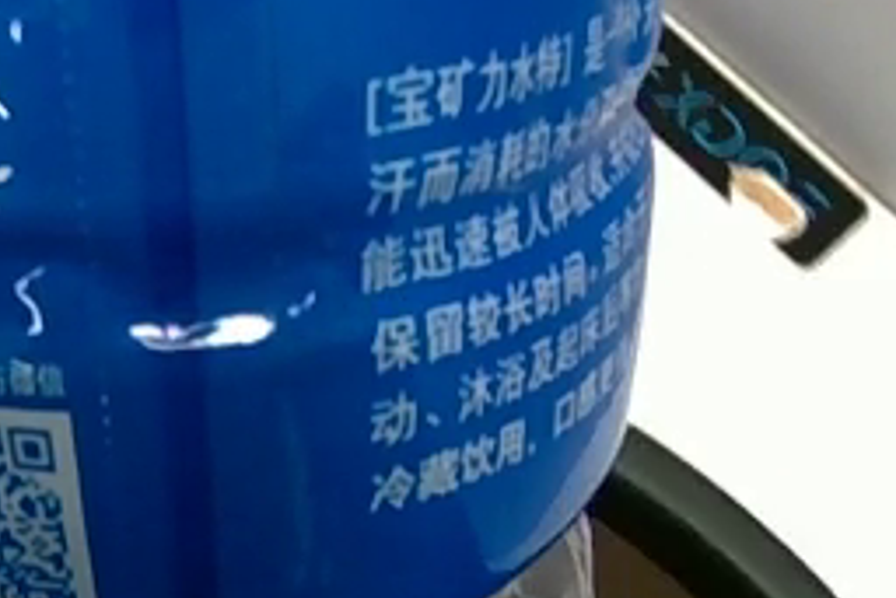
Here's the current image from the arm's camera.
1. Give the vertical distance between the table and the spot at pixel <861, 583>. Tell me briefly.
The spot at pixel <861, 583> is 0.0 centimeters above the table.
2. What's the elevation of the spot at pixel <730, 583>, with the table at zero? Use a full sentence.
Relative to the table, the height of the spot at pixel <730, 583> is 24.5 centimeters.
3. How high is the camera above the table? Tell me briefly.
The camera is 38.9 centimeters above the table.
